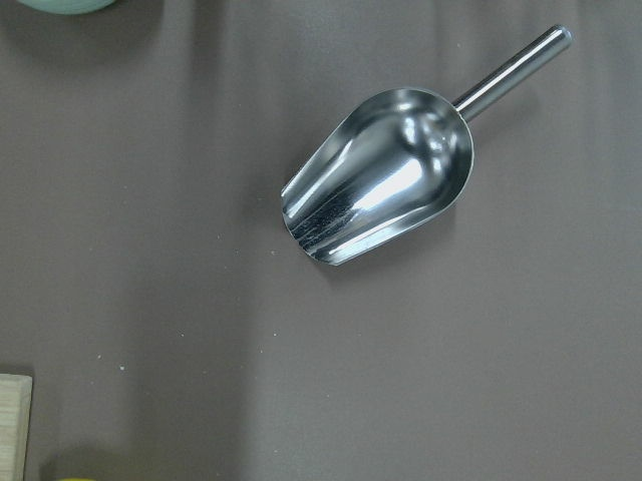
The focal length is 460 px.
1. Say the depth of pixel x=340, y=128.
Approximately 35 cm
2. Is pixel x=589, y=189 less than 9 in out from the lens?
No
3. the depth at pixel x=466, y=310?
Approximately 36 cm
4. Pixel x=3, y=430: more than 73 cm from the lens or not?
No
